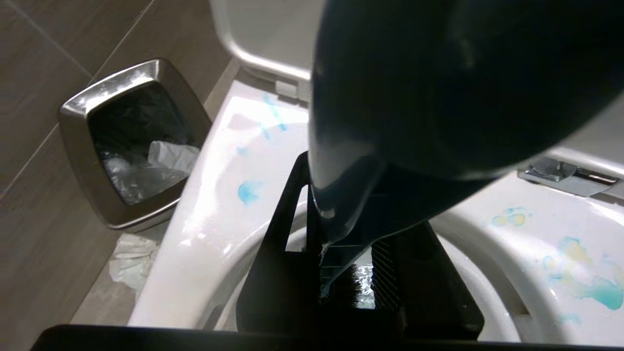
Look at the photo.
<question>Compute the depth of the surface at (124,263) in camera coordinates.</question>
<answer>About 64.5 centimetres from the camera.</answer>
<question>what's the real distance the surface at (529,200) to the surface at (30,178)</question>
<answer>The distance is about 61.7 centimetres.</answer>
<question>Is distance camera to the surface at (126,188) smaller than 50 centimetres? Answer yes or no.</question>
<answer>yes</answer>
